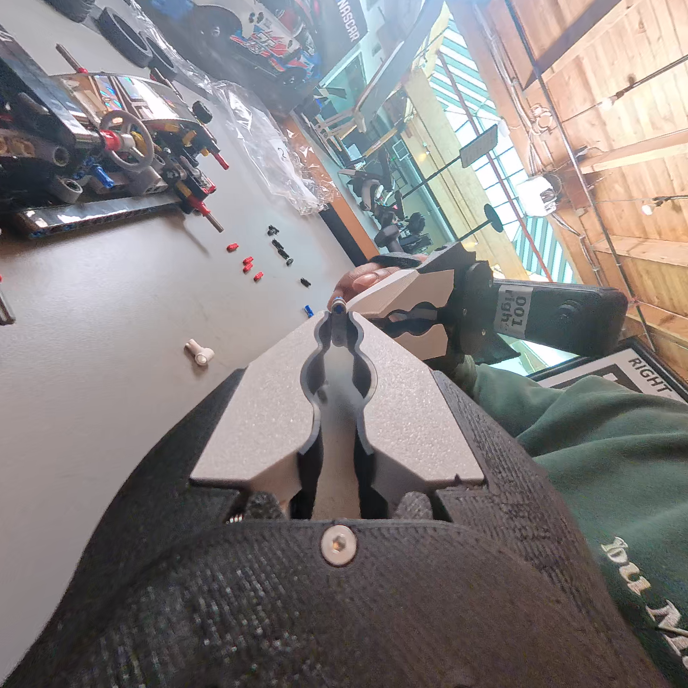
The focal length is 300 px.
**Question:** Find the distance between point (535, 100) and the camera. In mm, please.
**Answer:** The camera is 3994 mm from point (535, 100).

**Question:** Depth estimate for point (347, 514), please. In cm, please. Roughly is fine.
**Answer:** The depth is 21 cm.

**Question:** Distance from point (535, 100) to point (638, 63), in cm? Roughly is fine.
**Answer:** Estimated: 139 cm.

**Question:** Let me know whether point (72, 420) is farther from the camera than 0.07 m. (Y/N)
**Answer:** Y

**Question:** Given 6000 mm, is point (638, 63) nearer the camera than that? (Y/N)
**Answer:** Y

